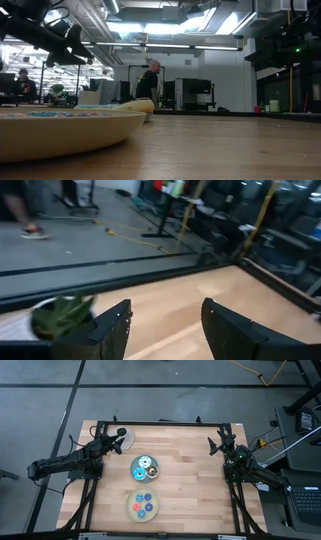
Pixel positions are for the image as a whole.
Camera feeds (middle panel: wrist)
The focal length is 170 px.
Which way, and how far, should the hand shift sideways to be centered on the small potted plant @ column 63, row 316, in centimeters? left by 10.4
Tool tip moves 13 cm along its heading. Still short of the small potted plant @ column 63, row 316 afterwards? no
